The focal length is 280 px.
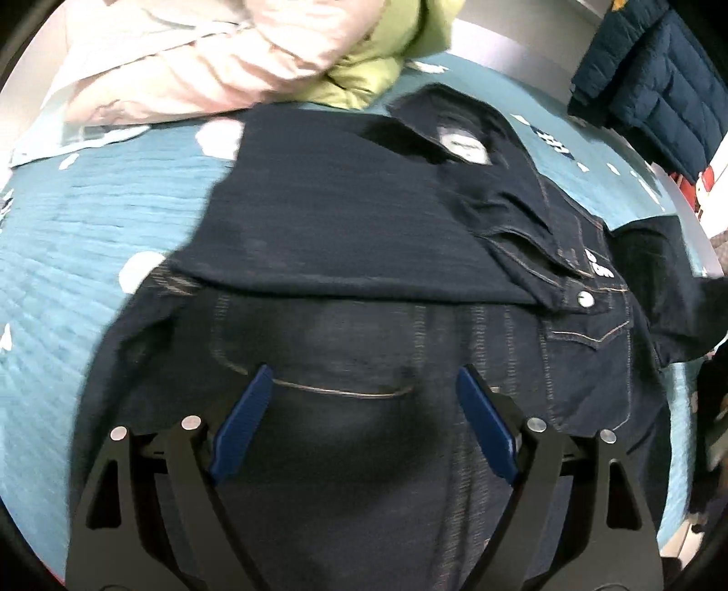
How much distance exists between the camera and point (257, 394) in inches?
3.51

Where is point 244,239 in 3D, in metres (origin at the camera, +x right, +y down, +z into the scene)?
(-0.071, -0.032, 0.152)

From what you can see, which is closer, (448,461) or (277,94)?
(448,461)

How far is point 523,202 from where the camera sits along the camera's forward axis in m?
0.180

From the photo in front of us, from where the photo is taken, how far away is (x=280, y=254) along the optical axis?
0.495ft

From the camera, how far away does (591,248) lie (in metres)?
0.231

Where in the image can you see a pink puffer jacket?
[182, 59]

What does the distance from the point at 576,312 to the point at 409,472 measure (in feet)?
0.530

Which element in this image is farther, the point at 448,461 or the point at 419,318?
the point at 419,318

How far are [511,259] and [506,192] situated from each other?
0.180 ft

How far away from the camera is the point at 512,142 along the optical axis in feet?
0.841

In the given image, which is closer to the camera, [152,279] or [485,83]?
[152,279]

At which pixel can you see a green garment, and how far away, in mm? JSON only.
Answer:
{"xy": [378, 59], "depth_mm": 274}

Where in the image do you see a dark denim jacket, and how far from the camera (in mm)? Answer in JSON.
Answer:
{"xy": [364, 227], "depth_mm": 168}

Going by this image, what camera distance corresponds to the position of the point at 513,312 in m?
0.168

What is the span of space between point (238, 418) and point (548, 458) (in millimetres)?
89

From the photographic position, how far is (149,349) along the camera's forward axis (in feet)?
0.393

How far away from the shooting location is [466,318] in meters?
0.160

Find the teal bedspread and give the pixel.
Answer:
(91, 218)

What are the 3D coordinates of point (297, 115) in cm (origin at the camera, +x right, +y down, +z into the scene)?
(-6.5, -17.2, 22.5)

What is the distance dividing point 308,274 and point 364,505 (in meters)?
0.124
